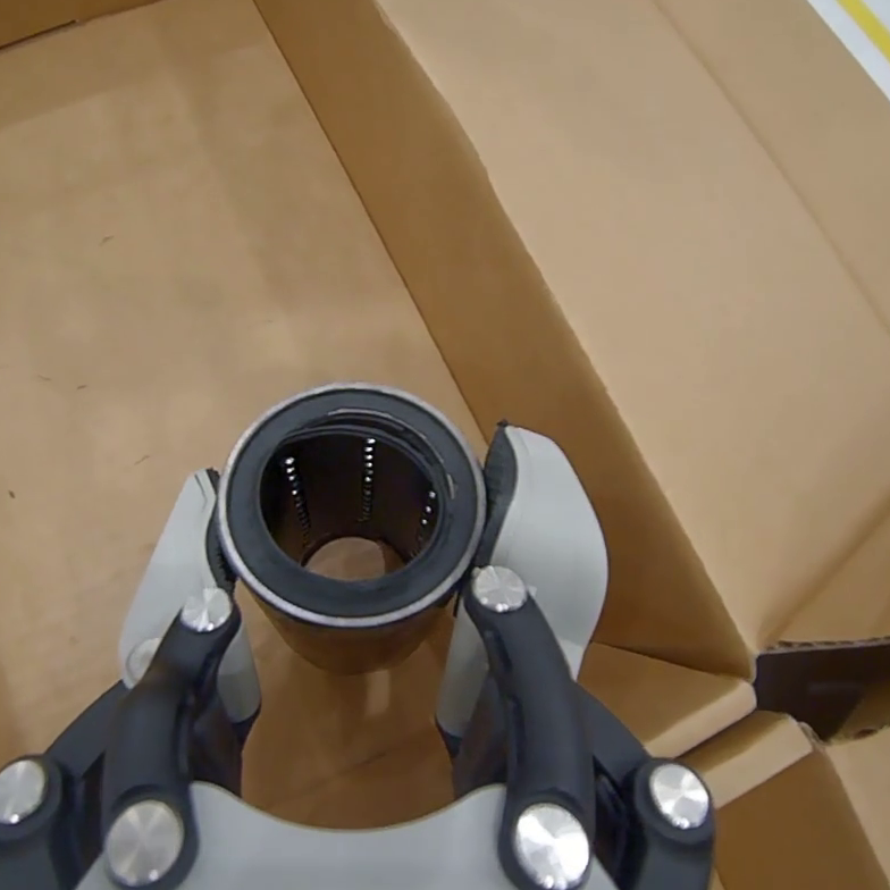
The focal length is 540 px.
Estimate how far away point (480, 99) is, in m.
0.14
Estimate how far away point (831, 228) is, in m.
0.23
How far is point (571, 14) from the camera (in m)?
0.20
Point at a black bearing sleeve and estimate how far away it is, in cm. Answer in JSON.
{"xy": [358, 603], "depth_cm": 9.8}
